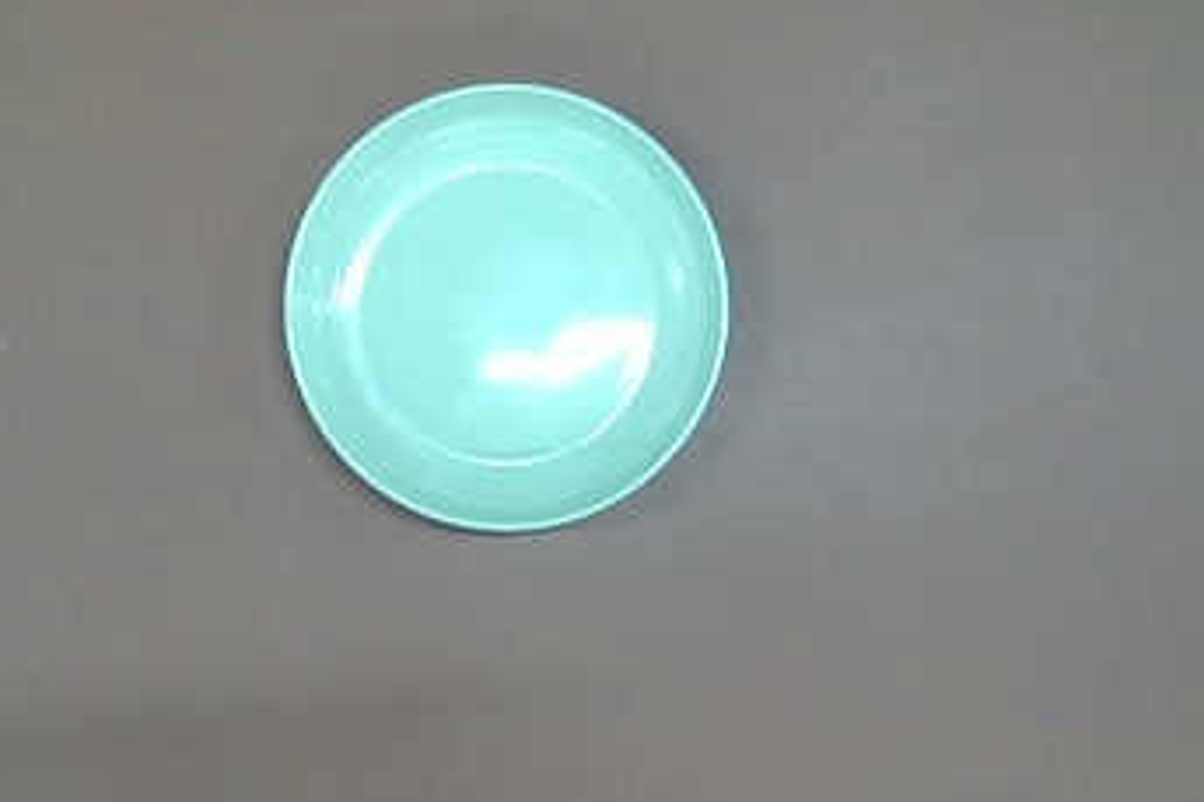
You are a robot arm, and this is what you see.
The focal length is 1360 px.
How about the plate @ 505,285, does it exceed 100 mm across? -> Yes
Quick one: depth of the plate @ 505,285? Give it in millimeters. -> 622 mm
